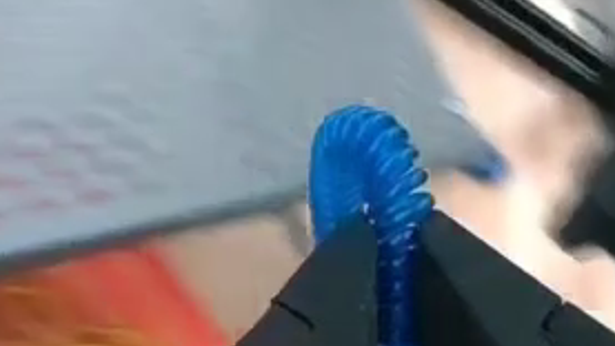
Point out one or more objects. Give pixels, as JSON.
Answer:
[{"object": "blue ring band", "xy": [369, 182]}]

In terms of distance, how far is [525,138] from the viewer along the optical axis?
0.621 meters

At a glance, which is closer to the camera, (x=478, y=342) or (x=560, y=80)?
(x=478, y=342)

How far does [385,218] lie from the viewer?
0.330 ft

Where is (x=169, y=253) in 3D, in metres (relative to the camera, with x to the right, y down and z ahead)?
(-0.068, 0.040, 0.364)

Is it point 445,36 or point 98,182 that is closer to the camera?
point 98,182

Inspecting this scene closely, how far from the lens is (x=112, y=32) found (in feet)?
0.758

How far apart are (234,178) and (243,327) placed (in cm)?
15.7

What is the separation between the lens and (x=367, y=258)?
89 millimetres

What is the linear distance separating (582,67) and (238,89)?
1.899 feet

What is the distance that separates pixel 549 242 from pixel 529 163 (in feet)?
0.250

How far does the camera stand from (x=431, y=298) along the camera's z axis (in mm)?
90

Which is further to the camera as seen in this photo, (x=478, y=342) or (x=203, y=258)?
(x=203, y=258)

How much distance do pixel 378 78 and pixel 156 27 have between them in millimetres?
103

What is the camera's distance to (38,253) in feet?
0.609

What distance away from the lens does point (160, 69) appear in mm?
235

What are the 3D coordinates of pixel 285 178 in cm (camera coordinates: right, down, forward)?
(-0.7, 0.1, 24.4)

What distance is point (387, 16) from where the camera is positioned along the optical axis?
0.334 metres
